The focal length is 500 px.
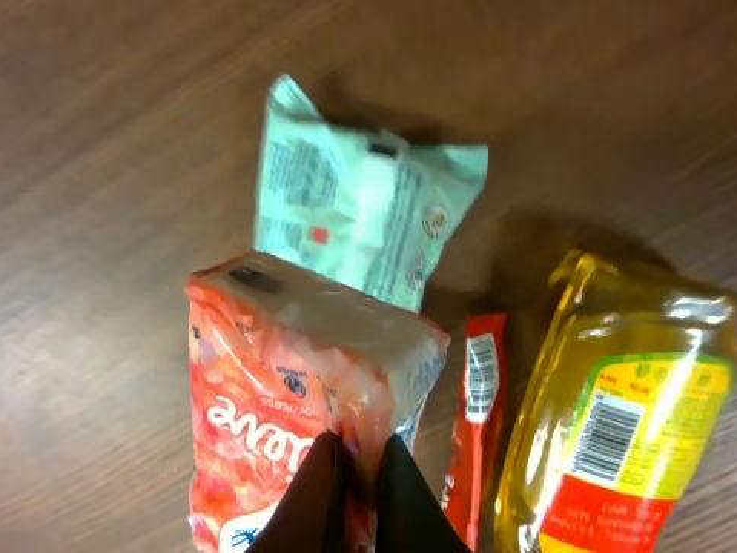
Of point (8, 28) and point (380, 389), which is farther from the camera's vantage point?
point (8, 28)

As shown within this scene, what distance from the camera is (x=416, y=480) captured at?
0.238 feet

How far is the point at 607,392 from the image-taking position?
6.49 inches

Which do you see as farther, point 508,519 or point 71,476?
point 71,476

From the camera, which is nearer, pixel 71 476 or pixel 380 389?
pixel 380 389

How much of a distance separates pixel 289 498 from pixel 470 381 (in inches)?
5.54

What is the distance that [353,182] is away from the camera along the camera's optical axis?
171 mm

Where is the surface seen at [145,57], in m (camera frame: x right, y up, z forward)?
(-0.089, 0.088, 0.196)

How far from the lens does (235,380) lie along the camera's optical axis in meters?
0.090

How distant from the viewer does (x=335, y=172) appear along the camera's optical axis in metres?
0.171

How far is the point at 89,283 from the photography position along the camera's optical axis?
8.45 inches

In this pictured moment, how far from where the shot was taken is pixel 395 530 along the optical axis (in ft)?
0.201

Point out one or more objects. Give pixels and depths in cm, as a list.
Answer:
- mint-green sachet (366, 194): 17.1 cm
- orange-red snack packet (283, 401): 8.6 cm
- red tube (479, 390): 19.7 cm
- yellow pack (628, 401): 16.3 cm

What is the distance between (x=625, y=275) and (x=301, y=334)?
0.452 feet

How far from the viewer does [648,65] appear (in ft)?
0.612

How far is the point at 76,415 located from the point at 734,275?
29.0cm

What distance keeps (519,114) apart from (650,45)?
0.053 meters

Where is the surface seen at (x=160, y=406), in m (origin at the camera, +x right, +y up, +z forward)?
(-0.094, -0.059, 0.223)
